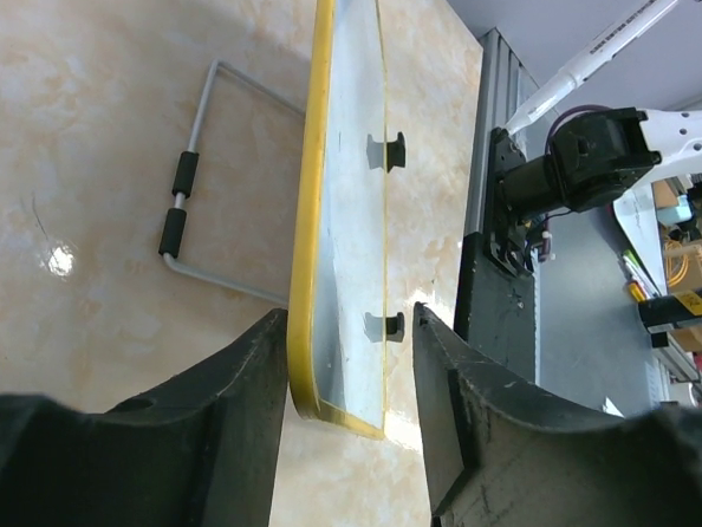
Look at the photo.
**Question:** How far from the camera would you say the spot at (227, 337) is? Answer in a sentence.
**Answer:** The camera sees the spot at (227, 337) at a depth of 26.2 centimeters.

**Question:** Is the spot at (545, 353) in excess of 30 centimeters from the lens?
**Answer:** yep

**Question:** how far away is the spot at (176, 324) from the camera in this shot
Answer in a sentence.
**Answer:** The distance between the lens and the spot at (176, 324) is 24.3 centimeters.

